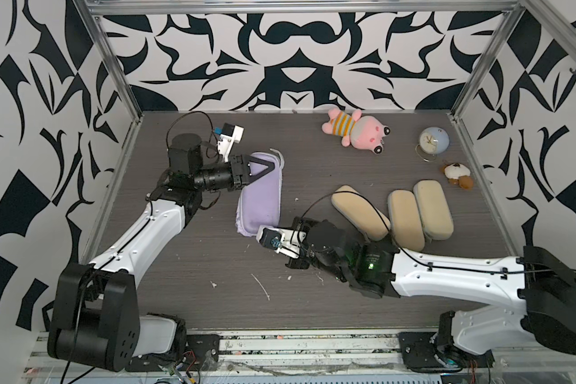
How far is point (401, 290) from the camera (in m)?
0.538
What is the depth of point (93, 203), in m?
1.014
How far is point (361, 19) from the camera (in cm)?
100.2
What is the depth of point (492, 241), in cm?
93.1
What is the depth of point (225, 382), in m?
0.716
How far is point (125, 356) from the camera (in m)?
0.444
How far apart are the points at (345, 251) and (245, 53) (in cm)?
74.3
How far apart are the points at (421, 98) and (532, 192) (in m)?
0.473
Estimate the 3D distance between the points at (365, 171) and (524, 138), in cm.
44.2
